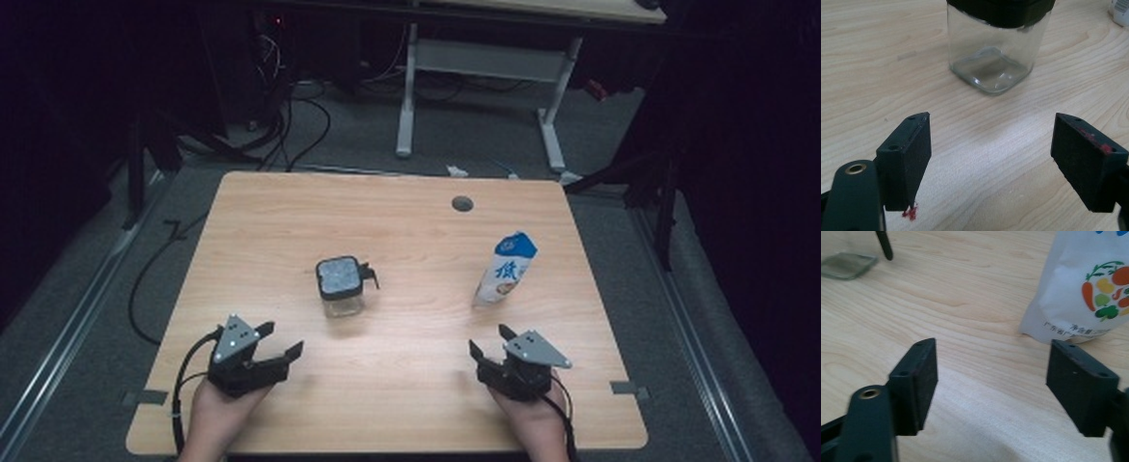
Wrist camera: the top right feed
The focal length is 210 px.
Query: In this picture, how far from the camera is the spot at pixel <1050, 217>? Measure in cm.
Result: About 12.9 cm.
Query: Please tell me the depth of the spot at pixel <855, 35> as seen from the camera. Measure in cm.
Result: The camera is 25.2 cm from the spot at pixel <855, 35>.
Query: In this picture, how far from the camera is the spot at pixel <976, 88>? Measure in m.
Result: Its depth is about 0.203 m.
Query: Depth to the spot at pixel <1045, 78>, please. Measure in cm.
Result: It's roughly 22.1 cm from the lens.
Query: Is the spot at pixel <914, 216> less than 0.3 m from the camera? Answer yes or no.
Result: yes
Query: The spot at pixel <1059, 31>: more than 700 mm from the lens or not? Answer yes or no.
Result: no
